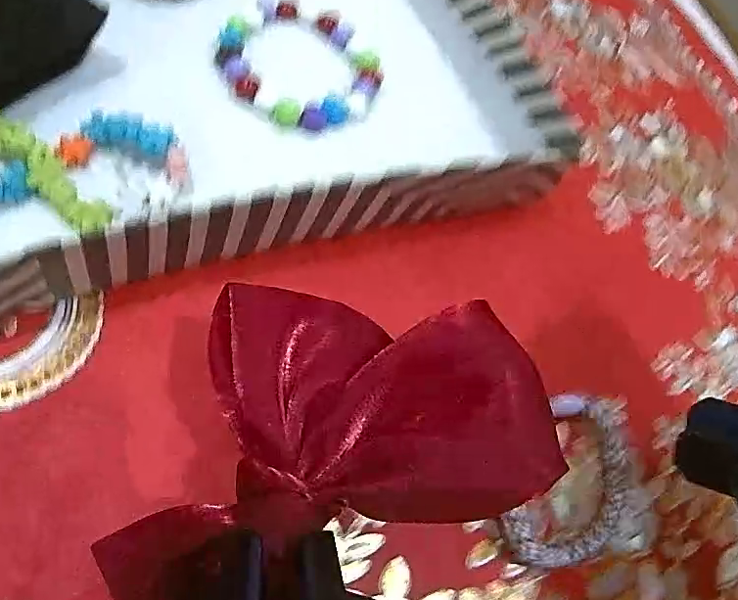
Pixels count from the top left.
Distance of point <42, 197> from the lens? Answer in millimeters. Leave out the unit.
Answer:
170
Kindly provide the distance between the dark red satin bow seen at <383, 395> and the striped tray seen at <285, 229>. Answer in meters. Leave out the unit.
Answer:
0.070
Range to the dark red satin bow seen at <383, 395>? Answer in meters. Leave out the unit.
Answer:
0.125
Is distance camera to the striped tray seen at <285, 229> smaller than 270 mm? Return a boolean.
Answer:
True
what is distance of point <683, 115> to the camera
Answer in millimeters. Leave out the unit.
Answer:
328
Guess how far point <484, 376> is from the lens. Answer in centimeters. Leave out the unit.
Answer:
13.0
